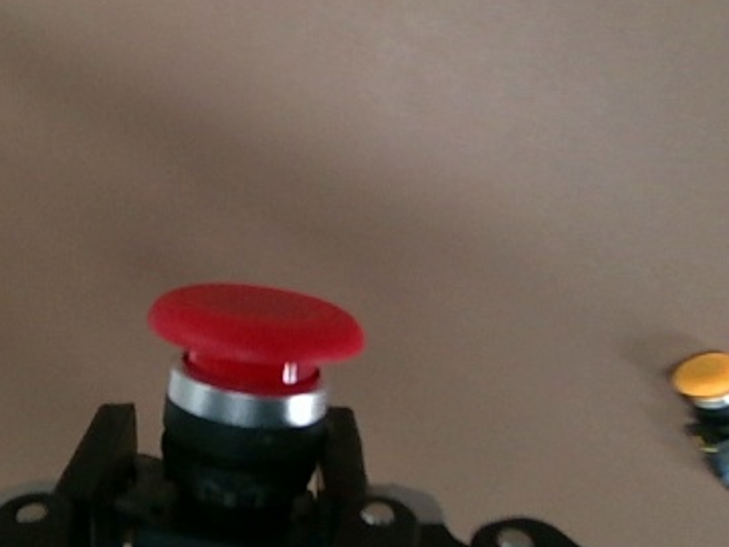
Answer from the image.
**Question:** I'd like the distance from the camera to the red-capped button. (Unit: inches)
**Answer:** 5.5

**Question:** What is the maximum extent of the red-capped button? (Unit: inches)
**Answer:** 1.5

